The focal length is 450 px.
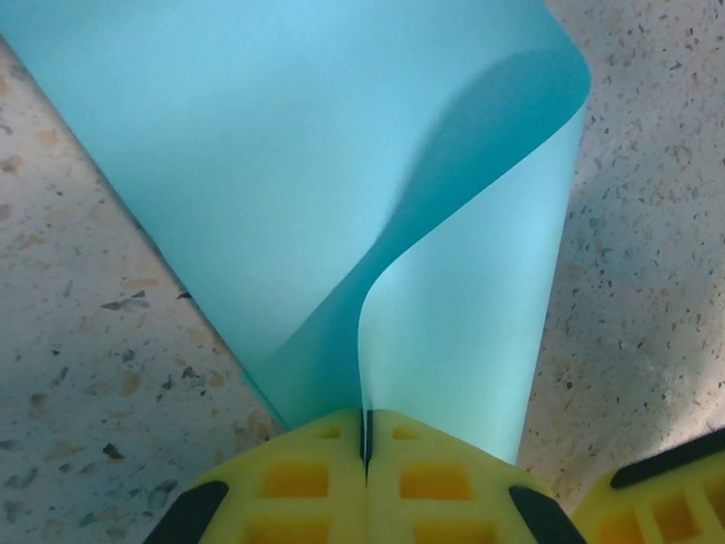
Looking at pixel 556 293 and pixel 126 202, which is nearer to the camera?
pixel 126 202

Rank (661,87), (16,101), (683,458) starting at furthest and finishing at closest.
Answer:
1. (661,87)
2. (683,458)
3. (16,101)

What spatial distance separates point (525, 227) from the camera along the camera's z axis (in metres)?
0.100

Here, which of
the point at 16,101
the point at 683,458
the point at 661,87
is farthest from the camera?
the point at 661,87

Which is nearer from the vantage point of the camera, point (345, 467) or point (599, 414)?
point (345, 467)

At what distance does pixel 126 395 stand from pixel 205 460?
0.063 feet

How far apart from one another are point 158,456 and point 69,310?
0.030 m

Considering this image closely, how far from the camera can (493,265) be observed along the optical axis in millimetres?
98

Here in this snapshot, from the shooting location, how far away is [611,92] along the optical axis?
11.8cm

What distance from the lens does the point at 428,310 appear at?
9.4cm

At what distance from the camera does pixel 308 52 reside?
82 millimetres

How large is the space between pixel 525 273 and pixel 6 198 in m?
0.099

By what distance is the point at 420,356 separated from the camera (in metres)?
0.095

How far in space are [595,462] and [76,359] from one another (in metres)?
0.135

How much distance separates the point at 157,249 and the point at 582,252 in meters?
0.103

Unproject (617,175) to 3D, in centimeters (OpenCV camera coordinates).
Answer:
(7.0, -2.7, 12.2)

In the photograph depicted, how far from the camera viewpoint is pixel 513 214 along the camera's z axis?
0.325 feet

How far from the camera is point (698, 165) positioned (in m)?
0.136

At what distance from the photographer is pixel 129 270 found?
0.075 m

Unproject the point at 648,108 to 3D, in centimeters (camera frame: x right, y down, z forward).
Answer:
(8.1, -4.6, 12.5)

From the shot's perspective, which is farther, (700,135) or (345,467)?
(700,135)

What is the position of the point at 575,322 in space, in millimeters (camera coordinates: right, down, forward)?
(58, 14, 121)

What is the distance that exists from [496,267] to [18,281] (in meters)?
0.088
